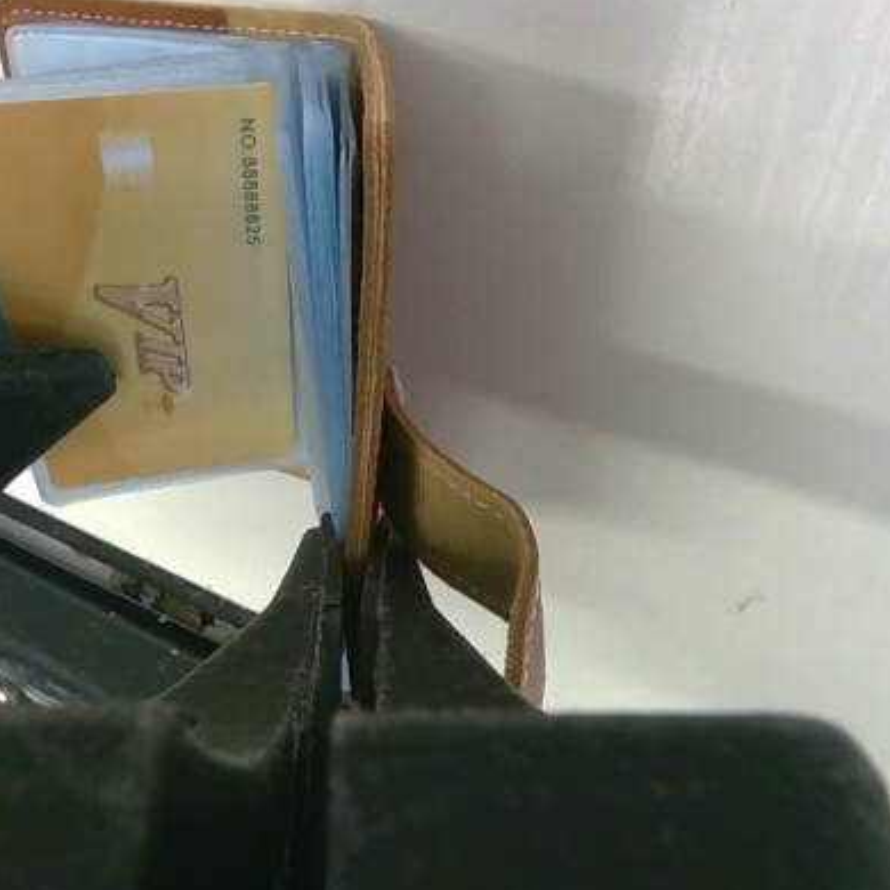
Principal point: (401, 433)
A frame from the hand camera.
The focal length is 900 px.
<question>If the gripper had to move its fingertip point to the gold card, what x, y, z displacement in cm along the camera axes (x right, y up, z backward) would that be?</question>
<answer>-4.2, 5.9, -0.9</answer>
